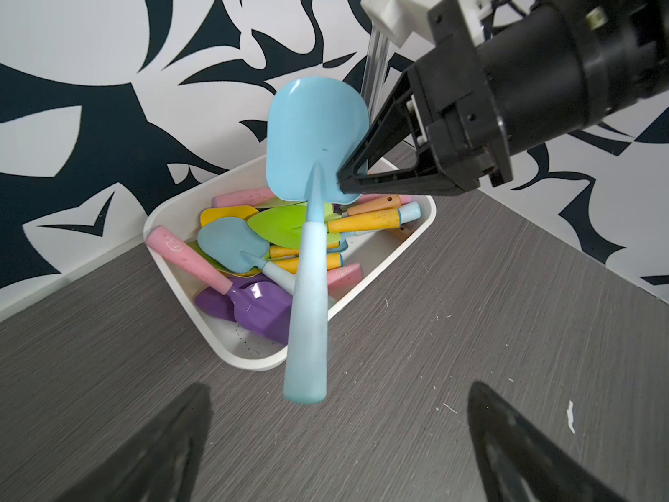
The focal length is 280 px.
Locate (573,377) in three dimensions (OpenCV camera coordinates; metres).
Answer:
(0.315, 0.156, 0.377)

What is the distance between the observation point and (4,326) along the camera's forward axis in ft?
1.045

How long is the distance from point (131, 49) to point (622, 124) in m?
0.688

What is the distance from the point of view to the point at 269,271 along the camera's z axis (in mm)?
361

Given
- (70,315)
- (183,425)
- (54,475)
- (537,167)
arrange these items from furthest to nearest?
(537,167) > (70,315) > (54,475) > (183,425)

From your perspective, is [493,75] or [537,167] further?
[537,167]

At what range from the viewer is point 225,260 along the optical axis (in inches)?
13.93

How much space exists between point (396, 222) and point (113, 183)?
38.5 centimetres

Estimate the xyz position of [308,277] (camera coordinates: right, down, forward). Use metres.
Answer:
(-0.015, 0.014, 0.164)

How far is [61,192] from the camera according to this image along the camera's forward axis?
0.333 m

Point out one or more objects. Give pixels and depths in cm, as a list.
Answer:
- pink shovel handle [187,260]: 31.7 cm

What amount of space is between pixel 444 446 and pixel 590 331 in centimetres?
29.2

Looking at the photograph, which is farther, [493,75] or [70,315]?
[70,315]

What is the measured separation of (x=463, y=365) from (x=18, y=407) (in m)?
0.487

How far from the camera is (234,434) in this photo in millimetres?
294

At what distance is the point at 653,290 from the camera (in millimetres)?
526

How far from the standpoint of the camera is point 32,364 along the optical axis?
0.989ft

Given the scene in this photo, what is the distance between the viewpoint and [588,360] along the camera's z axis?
0.394 meters
